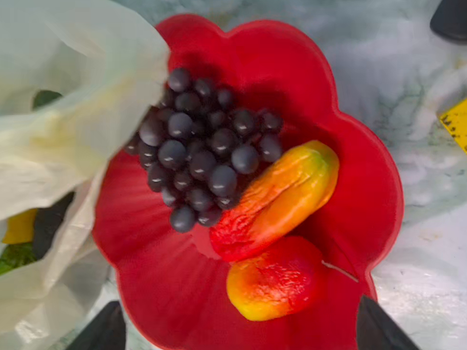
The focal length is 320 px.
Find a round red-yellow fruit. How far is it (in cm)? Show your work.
Position in the image: (273, 284)
Edge pixels: (233, 305), (323, 257)
Size in the image = √((323 - 233)² + (305 - 257)²) = 102 px
True size ≈ 7.2 cm
Distance from the camera = focal length × true size / size in the image = 320 × 7.2 / 102 = 22.6 cm
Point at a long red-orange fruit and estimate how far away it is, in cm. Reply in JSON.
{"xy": [276, 197], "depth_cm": 21.2}
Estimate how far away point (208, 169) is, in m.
0.212
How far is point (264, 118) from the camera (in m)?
0.221
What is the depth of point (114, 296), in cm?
36.4
